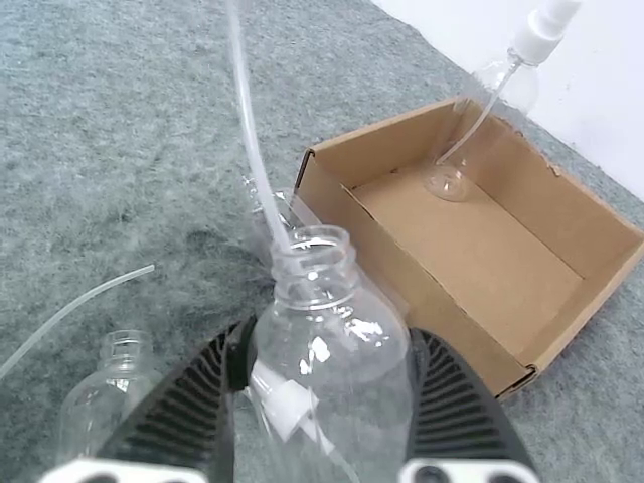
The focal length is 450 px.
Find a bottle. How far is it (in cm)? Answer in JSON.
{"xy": [501, 90], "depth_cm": 32.3}
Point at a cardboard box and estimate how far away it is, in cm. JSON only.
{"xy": [506, 271], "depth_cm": 35.9}
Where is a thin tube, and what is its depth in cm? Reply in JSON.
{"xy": [74, 304], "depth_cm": 22.7}
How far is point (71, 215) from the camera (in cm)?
26.6
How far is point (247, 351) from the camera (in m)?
0.122
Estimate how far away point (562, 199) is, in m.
0.358
